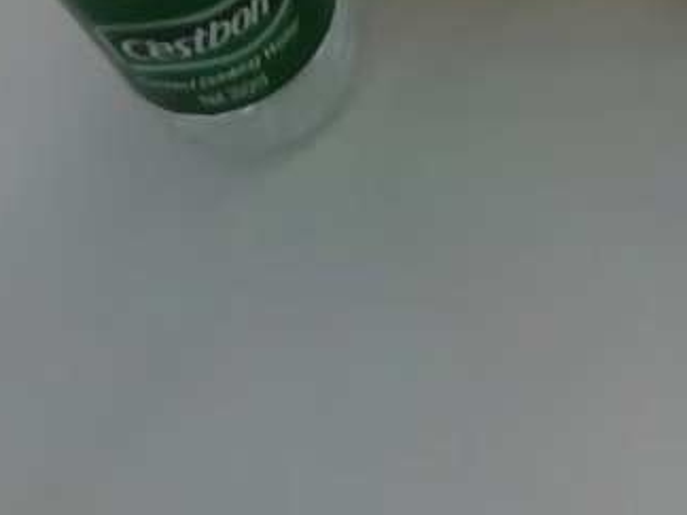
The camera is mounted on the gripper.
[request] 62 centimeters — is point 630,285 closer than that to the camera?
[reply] yes
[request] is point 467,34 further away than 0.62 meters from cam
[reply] no
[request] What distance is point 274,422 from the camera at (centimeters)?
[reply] 30.1
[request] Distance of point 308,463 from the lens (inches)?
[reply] 11.6
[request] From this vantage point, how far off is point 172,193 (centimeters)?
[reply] 33.1
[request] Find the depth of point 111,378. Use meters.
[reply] 0.316
